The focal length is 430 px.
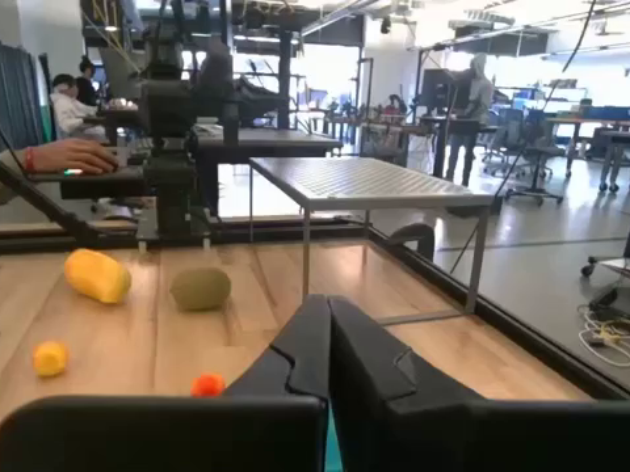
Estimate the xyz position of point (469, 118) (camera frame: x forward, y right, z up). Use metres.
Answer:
(4.044, 1.433, 1.095)

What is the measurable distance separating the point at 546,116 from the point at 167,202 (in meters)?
4.615

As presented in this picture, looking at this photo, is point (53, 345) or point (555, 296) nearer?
point (53, 345)

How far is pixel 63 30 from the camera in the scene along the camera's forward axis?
12.412 feet

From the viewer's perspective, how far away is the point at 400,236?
0.761 meters

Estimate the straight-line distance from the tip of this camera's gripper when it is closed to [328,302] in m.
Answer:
0.010

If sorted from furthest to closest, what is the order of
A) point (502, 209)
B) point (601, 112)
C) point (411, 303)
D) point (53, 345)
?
point (502, 209) > point (601, 112) > point (411, 303) > point (53, 345)

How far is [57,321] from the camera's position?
1.518 feet

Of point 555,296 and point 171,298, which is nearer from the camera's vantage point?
point 171,298

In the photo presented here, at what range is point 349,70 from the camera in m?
4.158

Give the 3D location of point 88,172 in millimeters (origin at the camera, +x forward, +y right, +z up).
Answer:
(975, -537, 151)

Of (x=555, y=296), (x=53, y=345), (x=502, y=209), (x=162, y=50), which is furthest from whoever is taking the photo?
(x=502, y=209)

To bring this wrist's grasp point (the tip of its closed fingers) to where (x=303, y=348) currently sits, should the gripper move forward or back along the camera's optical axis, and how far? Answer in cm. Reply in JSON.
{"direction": "back", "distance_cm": 3.5}

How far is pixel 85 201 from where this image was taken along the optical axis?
1023 mm

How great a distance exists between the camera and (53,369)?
36.8cm

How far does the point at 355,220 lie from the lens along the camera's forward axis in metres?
0.866

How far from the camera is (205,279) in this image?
19.74 inches

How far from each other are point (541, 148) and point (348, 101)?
2.039m

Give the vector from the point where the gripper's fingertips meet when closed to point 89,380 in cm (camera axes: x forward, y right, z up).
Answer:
(26.2, -20.9, -11.3)

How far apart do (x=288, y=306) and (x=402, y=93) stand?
13.801 ft

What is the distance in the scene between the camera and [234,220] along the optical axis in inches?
31.93

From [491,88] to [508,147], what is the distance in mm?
661

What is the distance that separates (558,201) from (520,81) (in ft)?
5.367

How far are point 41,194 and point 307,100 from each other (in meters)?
3.725

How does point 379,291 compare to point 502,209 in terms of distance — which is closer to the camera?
point 379,291

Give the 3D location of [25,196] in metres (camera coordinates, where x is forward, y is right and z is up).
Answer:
(0.626, -0.445, 0.062)

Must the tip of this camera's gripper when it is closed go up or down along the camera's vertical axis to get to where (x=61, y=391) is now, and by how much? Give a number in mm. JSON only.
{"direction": "down", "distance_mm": 117}
